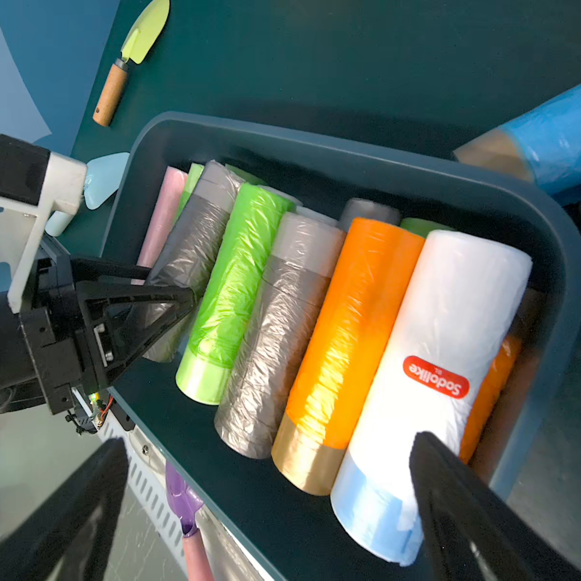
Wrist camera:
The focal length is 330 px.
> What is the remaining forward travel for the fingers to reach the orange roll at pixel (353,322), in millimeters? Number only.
90
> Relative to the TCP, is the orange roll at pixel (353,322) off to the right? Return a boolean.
True
